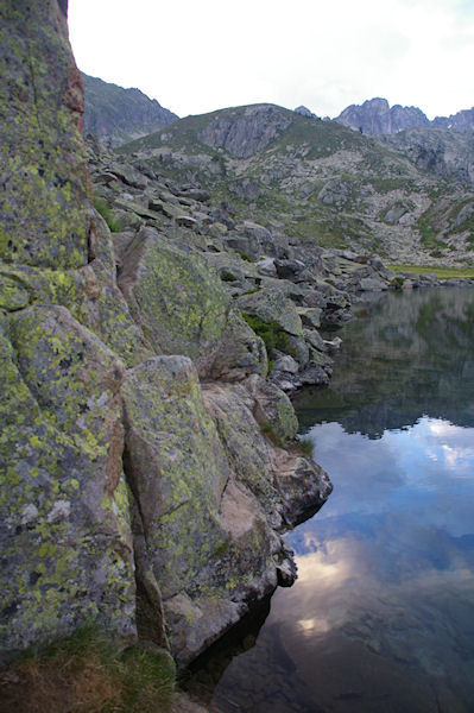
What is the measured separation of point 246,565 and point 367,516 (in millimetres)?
6184

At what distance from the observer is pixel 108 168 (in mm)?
55312

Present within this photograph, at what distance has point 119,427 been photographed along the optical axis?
309 inches

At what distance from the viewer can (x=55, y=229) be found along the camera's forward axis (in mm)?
8469

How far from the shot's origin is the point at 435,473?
18109mm

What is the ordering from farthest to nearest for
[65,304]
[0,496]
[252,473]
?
[252,473] > [65,304] > [0,496]

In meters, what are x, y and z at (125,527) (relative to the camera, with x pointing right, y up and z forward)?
(-1.82, -2.78, 7.41)

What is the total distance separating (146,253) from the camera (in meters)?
14.4

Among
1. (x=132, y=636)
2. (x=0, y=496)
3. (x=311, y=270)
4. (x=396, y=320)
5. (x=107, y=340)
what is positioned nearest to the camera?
(x=0, y=496)

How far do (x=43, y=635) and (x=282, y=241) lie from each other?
73550mm

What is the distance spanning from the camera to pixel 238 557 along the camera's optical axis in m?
9.94

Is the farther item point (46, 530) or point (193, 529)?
point (193, 529)

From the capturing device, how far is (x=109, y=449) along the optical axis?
291 inches

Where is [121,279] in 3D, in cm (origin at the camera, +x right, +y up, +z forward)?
(-350, 232, 1377)

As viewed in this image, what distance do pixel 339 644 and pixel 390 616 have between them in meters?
1.60

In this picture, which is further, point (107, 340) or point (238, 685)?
point (107, 340)

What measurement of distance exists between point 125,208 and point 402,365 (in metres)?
23.8

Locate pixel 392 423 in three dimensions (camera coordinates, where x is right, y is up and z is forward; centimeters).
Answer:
(804, -347, 2345)

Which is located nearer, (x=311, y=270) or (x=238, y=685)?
(x=238, y=685)

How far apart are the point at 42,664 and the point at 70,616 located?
69 centimetres

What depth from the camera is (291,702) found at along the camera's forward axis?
8.19 m

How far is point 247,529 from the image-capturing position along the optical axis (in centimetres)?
1030

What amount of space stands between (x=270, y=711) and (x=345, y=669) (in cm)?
187
